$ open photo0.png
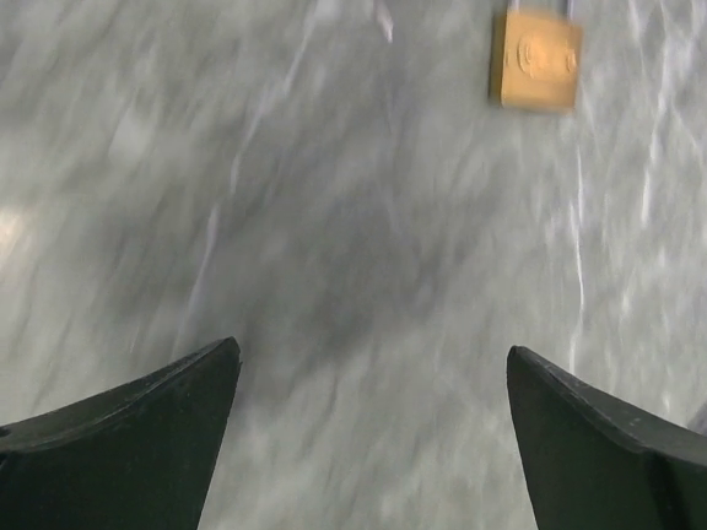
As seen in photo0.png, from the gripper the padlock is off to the right.
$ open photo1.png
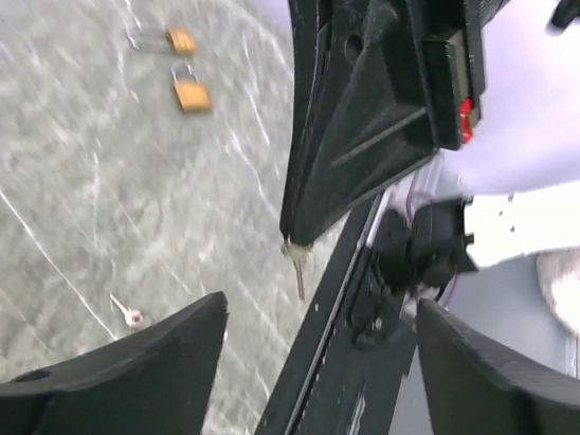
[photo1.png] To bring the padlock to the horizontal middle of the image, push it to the right.
